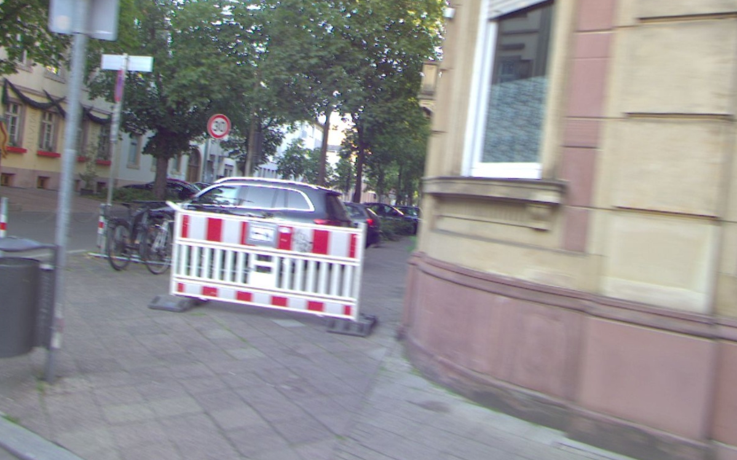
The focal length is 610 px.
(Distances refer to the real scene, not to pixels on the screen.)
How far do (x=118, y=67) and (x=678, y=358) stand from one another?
383 inches

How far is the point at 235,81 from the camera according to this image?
16.5 m

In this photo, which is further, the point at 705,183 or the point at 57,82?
the point at 57,82

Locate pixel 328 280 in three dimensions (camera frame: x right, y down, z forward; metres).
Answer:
(-0.67, 0.79, 9.95)

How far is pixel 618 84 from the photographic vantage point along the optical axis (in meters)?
4.25

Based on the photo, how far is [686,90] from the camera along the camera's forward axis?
12.9 feet

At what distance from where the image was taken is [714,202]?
12.7ft

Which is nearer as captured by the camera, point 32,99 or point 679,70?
point 679,70

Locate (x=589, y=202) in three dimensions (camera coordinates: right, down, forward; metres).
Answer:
(1.55, -0.19, 4.37)

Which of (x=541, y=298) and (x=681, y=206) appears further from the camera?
(x=541, y=298)

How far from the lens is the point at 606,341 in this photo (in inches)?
161

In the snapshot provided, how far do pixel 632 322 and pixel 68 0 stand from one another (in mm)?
4275

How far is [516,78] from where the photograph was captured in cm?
585

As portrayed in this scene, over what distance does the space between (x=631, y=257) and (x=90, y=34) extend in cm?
390

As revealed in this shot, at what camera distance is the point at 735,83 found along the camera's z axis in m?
3.82

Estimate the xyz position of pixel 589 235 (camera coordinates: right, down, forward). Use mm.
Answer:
(1544, 34, 4370)

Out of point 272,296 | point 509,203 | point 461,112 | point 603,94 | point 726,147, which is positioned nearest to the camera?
point 726,147

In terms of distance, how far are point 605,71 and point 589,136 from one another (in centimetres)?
45

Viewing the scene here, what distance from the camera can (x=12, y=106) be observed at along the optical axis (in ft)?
85.4

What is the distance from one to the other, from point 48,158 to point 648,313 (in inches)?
1196

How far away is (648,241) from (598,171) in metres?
0.59

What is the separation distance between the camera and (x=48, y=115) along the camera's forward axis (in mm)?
28472

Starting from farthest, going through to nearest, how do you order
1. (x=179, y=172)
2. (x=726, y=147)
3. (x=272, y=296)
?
(x=179, y=172)
(x=272, y=296)
(x=726, y=147)
